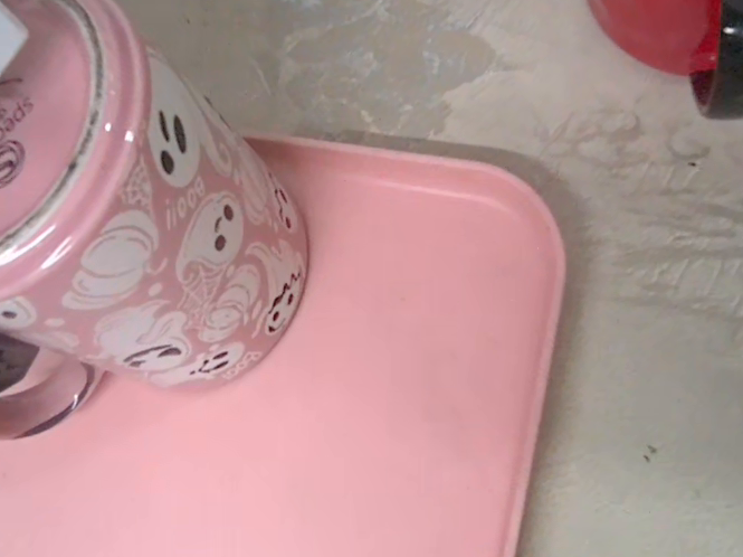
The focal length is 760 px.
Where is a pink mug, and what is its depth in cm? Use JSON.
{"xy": [86, 217], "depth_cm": 16.8}
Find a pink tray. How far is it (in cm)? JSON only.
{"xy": [287, 520], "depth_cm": 24.7}
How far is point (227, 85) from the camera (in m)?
0.316
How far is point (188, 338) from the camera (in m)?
0.221
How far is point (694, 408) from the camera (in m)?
0.220
